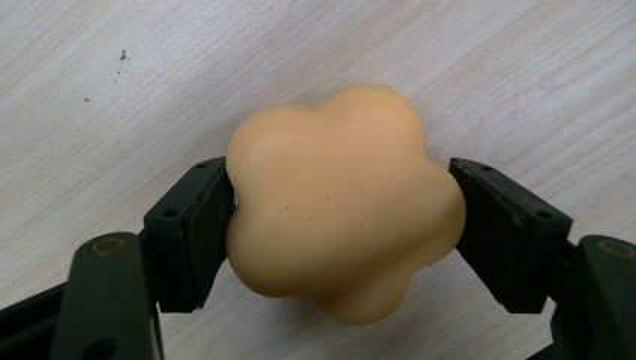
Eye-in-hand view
Planning a pinch grasp on the soap: how wide is it? Answer: 6.1 centimetres
Tell me how far into the scene the soap sits, measured from the camera. Answer: 7.8 centimetres
